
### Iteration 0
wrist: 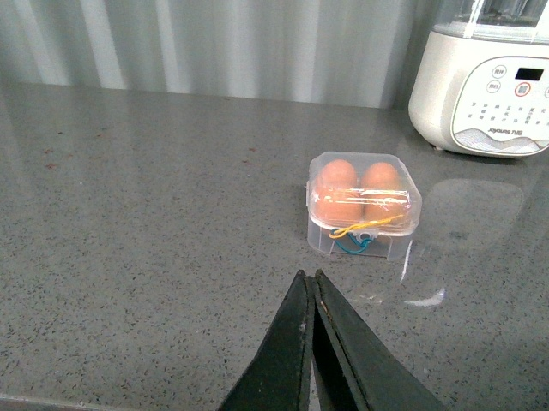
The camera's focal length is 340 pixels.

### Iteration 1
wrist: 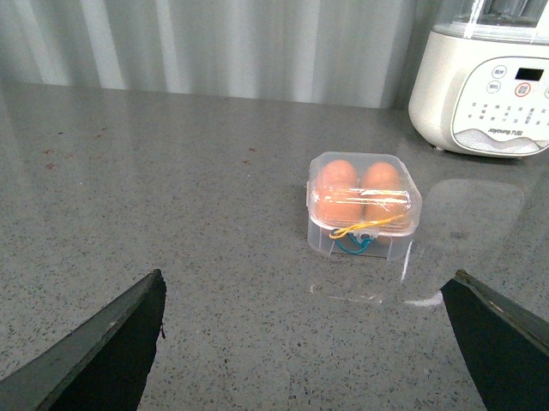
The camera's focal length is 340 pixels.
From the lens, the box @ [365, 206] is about 30 centimetres away.
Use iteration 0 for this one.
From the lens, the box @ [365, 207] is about 30 centimetres away.
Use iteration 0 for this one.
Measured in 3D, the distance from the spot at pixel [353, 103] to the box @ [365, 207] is 52 centimetres.
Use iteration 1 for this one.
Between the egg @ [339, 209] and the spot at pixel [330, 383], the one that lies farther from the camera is the egg @ [339, 209].
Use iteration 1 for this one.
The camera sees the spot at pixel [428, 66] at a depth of 53 centimetres.
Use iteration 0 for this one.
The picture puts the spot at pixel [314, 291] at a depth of 9 centimetres.
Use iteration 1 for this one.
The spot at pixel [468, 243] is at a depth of 34 centimetres.
